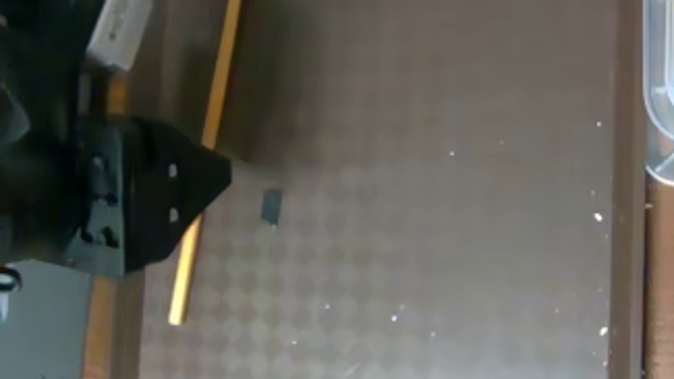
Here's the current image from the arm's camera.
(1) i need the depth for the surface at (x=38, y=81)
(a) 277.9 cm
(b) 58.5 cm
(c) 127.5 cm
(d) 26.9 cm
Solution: (d) 26.9 cm
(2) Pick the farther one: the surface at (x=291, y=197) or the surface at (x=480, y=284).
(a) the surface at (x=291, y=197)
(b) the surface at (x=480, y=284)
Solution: (a) the surface at (x=291, y=197)
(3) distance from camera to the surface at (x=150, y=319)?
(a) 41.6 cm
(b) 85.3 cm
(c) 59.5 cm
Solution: (a) 41.6 cm
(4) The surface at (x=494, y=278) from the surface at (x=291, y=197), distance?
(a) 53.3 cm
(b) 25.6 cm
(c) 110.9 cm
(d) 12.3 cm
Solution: (d) 12.3 cm
